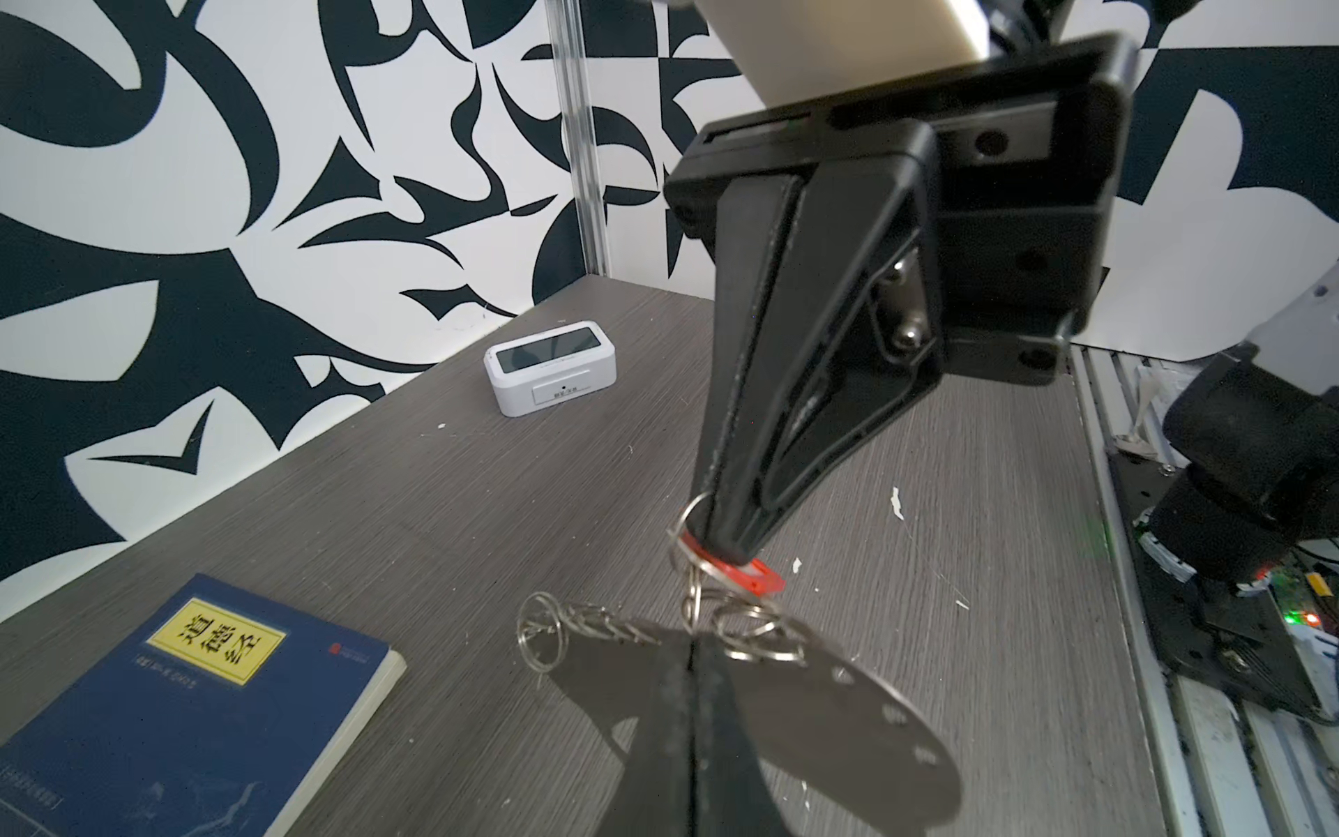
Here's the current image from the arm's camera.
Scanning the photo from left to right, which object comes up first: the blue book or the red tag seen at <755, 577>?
The blue book.

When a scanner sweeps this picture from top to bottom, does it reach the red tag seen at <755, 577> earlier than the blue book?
Yes.

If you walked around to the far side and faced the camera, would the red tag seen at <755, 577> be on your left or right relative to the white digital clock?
Left.

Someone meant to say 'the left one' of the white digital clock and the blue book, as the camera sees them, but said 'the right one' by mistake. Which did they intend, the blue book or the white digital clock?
The blue book.

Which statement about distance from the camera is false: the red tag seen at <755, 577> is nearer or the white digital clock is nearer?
The white digital clock is nearer.

